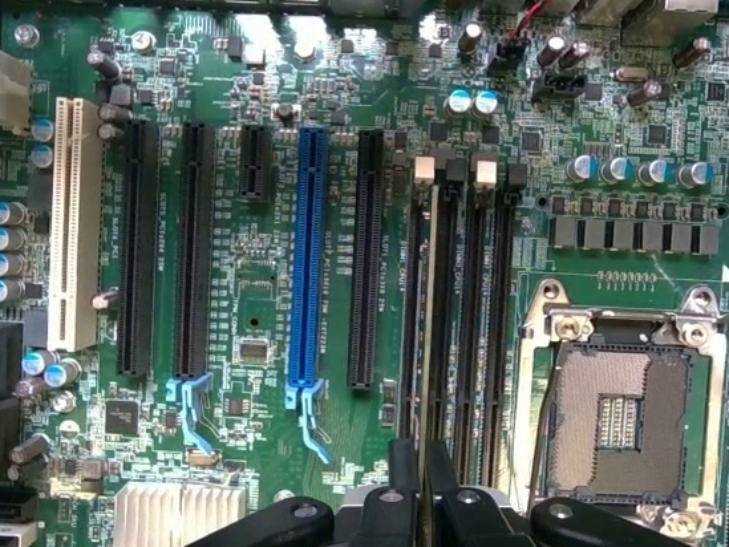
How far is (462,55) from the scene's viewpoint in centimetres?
18.6

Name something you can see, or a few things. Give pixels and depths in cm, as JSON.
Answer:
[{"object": "ram", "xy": [421, 335], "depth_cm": 19.0}, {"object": "CPU socket", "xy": [618, 416], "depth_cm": 19.0}]

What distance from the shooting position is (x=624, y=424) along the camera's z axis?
0.623 feet

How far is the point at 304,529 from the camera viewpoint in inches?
3.81

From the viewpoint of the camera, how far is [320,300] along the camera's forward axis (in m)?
0.191

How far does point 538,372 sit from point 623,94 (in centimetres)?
10.6

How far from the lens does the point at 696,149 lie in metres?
0.185

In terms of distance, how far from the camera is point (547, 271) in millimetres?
189

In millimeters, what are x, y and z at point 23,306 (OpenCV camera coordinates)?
(-125, 12, 193)

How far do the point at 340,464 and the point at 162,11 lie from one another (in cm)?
17.7

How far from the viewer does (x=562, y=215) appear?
18.4 cm

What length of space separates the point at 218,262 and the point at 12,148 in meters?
0.085

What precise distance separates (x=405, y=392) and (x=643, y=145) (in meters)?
0.125

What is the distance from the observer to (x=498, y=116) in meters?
0.187

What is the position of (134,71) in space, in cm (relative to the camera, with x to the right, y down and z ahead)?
(-8.3, -7.4, 18.9)
